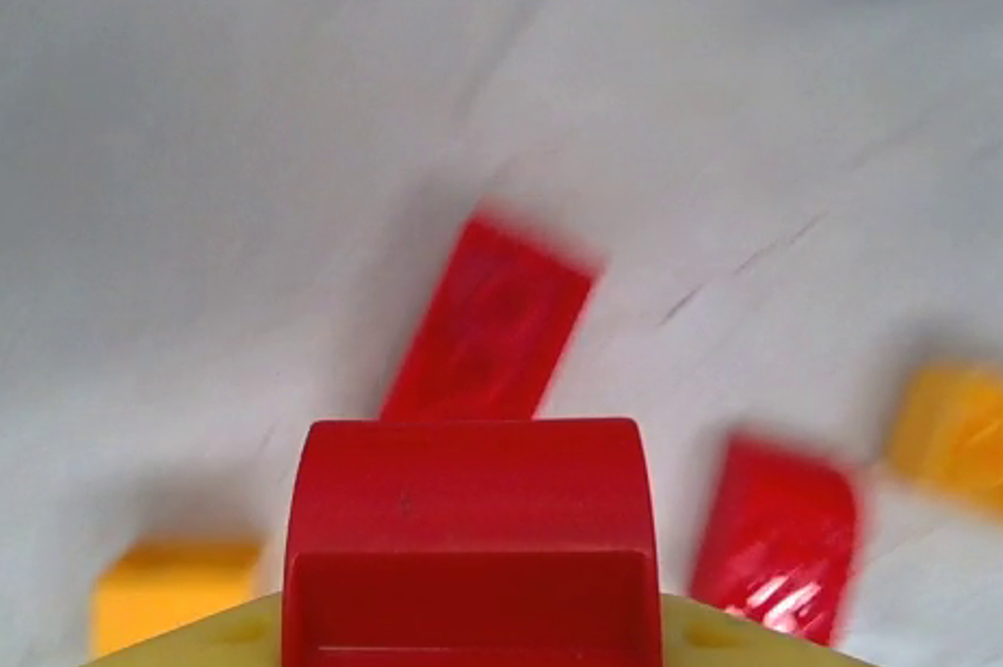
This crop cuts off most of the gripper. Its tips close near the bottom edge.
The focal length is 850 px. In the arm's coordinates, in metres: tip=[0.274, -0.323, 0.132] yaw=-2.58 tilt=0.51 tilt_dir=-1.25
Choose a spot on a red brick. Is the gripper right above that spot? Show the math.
Red brick: at (473, 590)
Where the gripper would land: (477, 642)
Error right in the image: about -0.003 m
Error up in the image: about 0.012 m
Image right, in the arm's axes = (cos(yaw), sin(yaw)) = (cos(-2.58), sin(-2.58)) = (-0.846, -0.533)
Image up, in the arm's axes = (-sin(yaw), cos(yaw)) = (0.533, -0.846)
Move = error right * image right + error up * image up = -0.003 * (-0.846, -0.533) + 0.012 * (0.533, -0.846) = (0.009, -0.009) m
New position = tip + move = (0.274, -0.323) + (0.009, -0.009) = (0.283, -0.332) m
Length of the move = sqrt(0.009^2 + (-0.009)^2) = 0.013 m
Lined up (within 0.02 m)? 0.013 < 0.02, so yes
